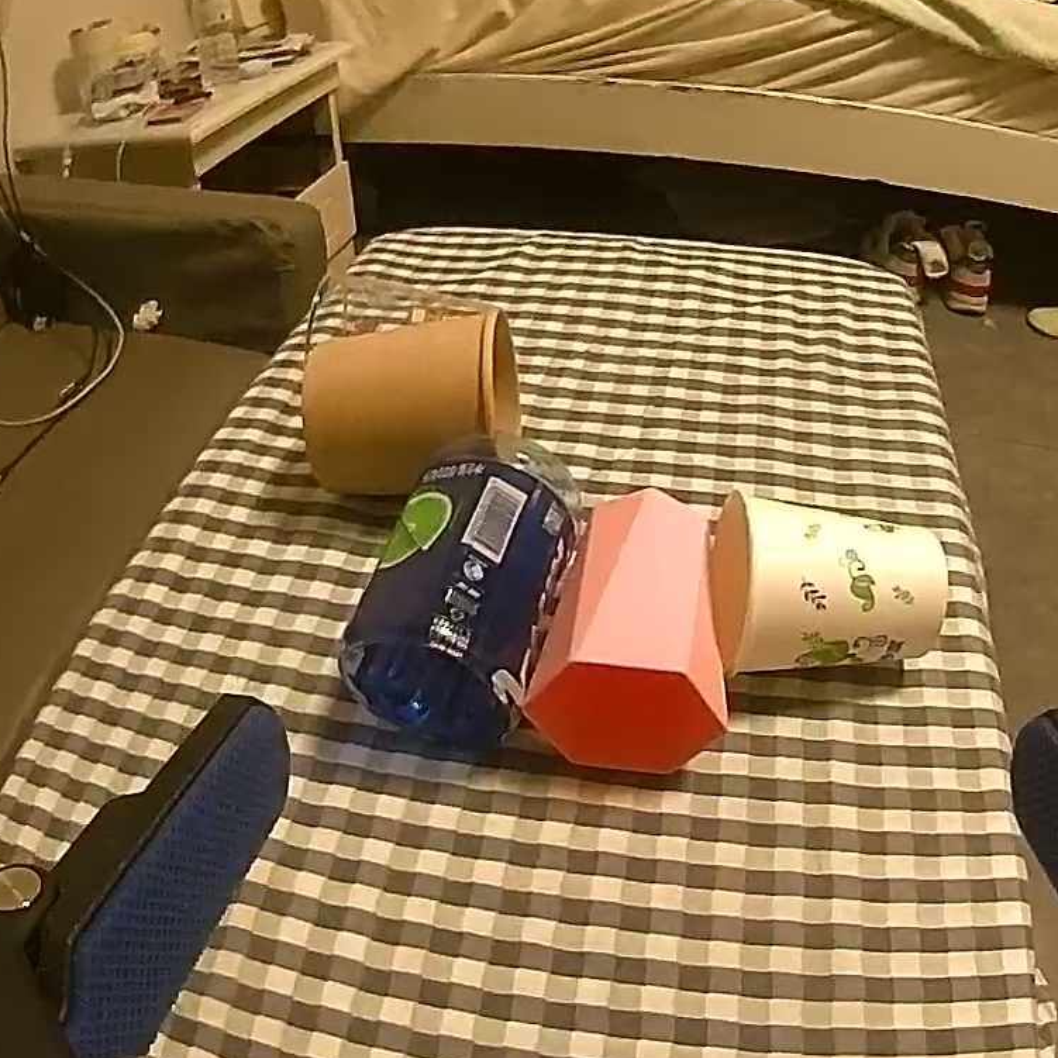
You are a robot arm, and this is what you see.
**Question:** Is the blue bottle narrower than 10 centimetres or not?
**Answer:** Yes

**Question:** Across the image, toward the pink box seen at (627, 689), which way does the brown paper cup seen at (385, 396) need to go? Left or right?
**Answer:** right

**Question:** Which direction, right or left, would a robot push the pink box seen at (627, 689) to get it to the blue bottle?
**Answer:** left

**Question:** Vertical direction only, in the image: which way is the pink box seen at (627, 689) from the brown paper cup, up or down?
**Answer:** down

